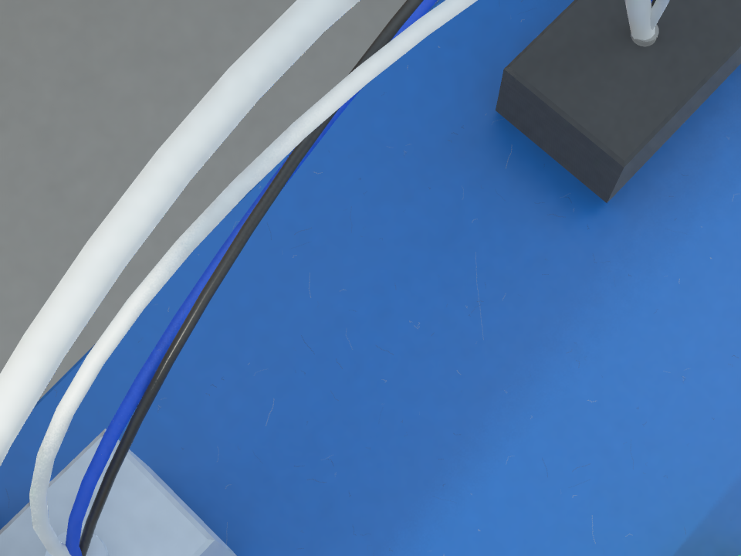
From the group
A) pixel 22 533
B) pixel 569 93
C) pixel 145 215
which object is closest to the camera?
pixel 145 215

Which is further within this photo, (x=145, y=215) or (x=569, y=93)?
(x=569, y=93)

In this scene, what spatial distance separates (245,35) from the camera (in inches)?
62.70

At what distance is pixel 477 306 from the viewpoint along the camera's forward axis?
610 mm

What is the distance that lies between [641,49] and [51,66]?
1144mm

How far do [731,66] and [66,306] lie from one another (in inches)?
17.22

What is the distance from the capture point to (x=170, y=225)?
150.7 centimetres

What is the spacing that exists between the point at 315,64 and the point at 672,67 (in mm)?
1024

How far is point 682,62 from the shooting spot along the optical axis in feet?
1.96

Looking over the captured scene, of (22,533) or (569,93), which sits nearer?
(22,533)

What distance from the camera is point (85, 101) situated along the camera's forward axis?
156.4 centimetres

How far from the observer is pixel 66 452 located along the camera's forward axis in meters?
0.59

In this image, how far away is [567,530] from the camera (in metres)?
0.57

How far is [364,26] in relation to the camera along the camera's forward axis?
5.235ft

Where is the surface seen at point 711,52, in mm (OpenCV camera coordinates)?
(172, -114, 598)

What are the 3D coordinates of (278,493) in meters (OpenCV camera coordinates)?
(-0.045, 0.105, 0.580)

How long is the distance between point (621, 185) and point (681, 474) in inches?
5.98

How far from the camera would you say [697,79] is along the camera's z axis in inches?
23.35

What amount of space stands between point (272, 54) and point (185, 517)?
0.22m

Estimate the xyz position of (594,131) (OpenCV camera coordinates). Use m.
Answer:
(0.111, -0.072, 0.585)

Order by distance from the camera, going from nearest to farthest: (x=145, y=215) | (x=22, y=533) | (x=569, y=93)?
1. (x=145, y=215)
2. (x=22, y=533)
3. (x=569, y=93)

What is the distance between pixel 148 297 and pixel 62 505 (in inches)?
6.27
